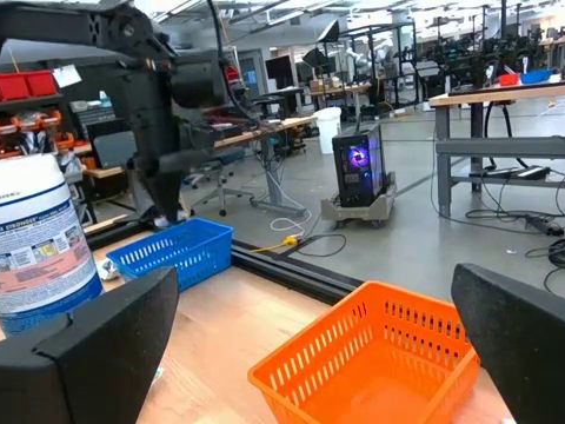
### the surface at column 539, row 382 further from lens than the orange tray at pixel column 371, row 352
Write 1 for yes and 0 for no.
0

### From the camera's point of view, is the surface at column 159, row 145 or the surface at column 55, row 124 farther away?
the surface at column 55, row 124

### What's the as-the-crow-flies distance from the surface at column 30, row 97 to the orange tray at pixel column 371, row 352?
2.052 m

